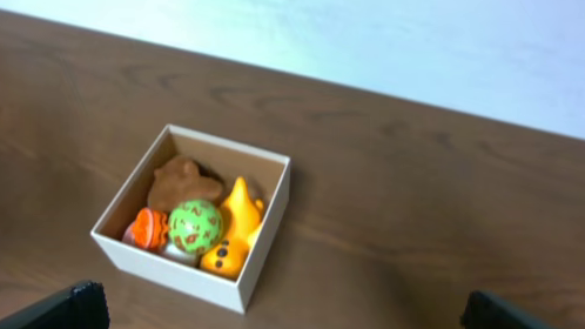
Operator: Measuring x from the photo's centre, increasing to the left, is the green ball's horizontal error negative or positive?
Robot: Positive
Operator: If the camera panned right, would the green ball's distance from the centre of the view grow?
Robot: Yes
